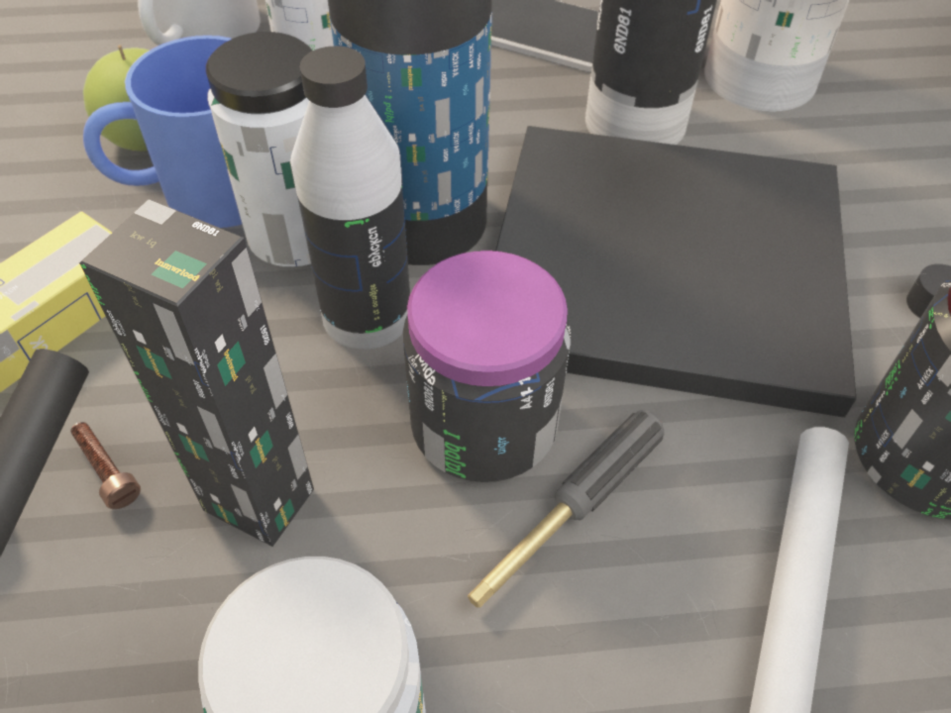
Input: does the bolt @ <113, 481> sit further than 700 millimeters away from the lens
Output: no
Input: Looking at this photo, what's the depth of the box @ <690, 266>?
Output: ~545 millimeters
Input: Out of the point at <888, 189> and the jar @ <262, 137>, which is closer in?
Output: the jar @ <262, 137>
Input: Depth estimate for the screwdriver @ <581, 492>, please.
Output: ~448 millimeters
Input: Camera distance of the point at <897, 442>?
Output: ~442 millimeters
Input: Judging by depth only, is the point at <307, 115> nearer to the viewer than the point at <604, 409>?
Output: yes
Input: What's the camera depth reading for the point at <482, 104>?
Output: ~503 millimeters
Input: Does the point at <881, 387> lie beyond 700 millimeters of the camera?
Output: no
